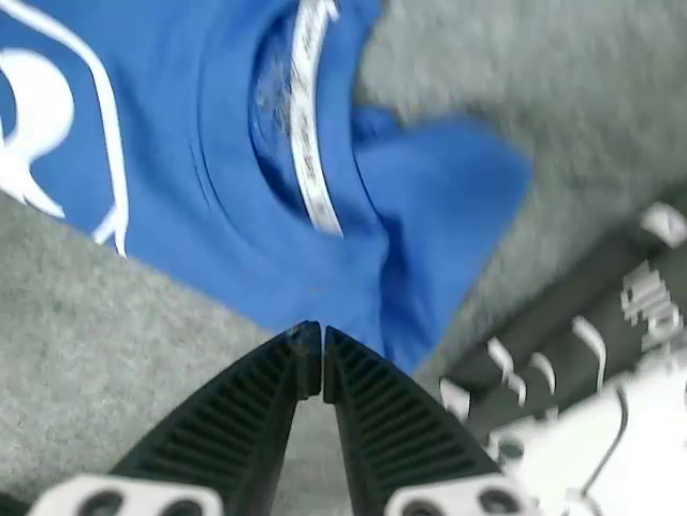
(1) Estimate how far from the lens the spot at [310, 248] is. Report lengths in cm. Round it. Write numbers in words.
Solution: twenty-two centimetres
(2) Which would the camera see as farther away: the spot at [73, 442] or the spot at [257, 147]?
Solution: the spot at [73, 442]
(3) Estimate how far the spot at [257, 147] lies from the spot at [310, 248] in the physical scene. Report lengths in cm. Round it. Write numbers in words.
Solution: five centimetres
